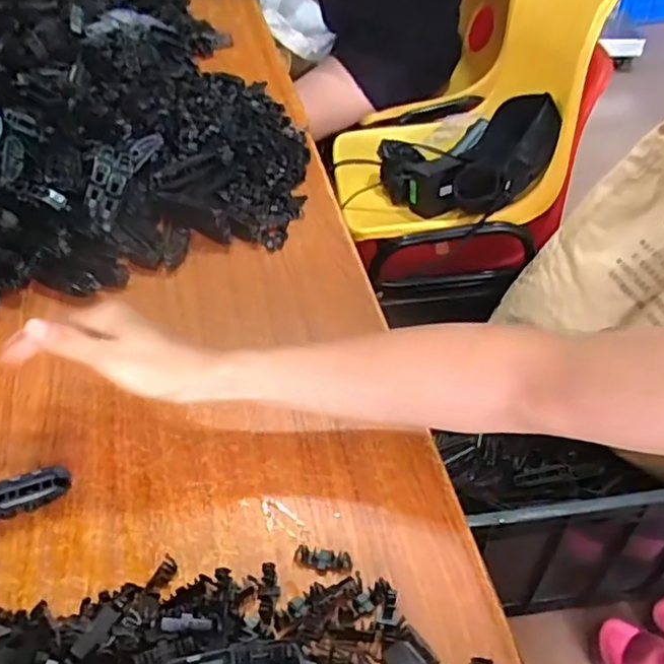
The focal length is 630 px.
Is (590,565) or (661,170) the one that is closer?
(661,170)

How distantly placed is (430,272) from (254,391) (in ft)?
2.133

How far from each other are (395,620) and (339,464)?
11.7cm

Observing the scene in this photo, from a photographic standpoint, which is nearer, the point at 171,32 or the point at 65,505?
the point at 65,505

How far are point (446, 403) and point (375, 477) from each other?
0.245 ft

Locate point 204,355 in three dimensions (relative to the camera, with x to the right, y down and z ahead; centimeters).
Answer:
(-8.0, 1.6, 39.7)

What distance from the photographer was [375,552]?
37.9cm

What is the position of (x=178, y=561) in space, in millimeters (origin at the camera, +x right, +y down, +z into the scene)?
(-96, 143, 379)

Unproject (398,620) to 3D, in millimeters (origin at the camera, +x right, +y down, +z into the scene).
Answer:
(38, 164, 342)

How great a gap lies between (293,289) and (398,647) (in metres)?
0.333

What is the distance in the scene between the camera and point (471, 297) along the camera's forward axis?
1010mm

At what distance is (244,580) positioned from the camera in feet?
1.198

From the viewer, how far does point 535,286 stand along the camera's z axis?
92.4cm

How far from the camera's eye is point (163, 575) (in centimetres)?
37.2

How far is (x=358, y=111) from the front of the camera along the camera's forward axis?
1248 mm

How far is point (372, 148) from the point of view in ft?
3.814

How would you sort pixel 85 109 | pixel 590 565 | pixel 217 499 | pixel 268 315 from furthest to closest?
pixel 590 565 > pixel 85 109 > pixel 268 315 > pixel 217 499

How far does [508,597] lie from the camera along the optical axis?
0.922 metres

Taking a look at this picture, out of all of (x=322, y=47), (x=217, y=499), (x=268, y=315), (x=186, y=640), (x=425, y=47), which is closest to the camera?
(x=186, y=640)

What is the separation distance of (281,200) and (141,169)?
0.520ft

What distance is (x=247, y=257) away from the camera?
0.609m

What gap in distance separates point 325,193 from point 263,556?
409mm

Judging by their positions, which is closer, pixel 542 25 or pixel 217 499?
pixel 217 499
